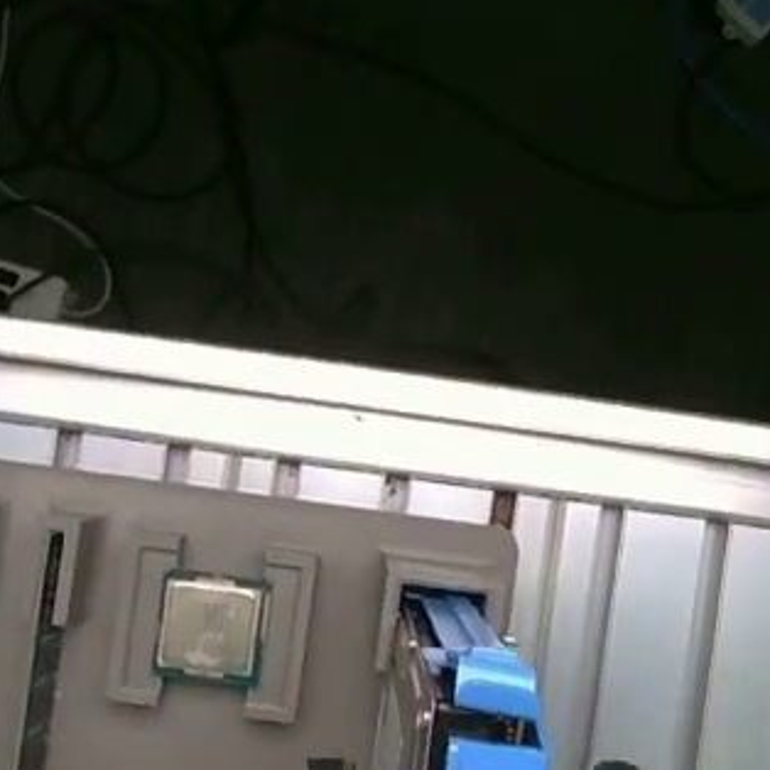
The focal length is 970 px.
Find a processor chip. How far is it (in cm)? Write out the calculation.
Location: (212, 628)
Edges: (203, 679), (218, 577)
Span in the image = sqrt((218 - 203)^2 + (679 - 577)^2) = 103 px
Real span ≈ 3.5 cm
Depth = focal length * real span / span in the image = 970 * 3.5 / 103 = 33.0 cm
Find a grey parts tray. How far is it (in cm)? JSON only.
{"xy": [55, 523], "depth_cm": 32.0}
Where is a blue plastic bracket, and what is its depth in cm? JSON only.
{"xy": [486, 766], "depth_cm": 19.5}
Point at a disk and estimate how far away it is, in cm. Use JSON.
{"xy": [413, 739], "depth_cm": 21.4}
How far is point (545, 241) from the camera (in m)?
1.209
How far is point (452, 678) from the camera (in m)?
0.211
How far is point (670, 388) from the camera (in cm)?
121.3
